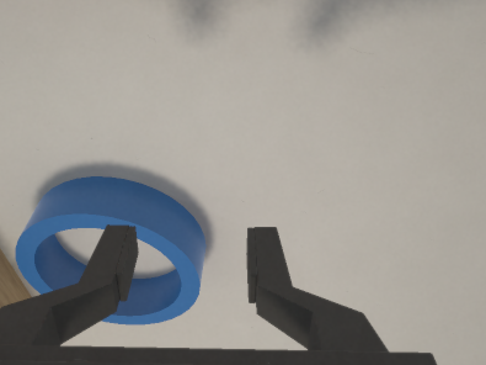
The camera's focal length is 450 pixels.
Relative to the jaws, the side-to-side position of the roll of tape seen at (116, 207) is 40 mm to the left.
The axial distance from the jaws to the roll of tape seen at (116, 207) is 63 mm.
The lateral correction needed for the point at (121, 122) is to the left.
